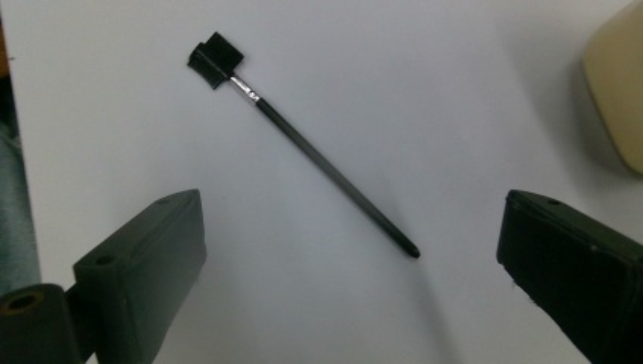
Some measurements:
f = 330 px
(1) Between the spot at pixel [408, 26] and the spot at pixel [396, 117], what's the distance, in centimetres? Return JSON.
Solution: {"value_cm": 5.3}
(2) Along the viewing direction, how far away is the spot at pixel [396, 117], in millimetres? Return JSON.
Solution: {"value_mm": 173}
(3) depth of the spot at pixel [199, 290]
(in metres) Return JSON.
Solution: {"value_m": 0.165}
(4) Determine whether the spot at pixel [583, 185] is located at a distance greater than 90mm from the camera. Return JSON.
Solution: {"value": true}
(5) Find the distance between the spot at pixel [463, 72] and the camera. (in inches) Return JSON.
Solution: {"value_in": 6.9}
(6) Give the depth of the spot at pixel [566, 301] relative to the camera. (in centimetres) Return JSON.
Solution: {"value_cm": 7.5}
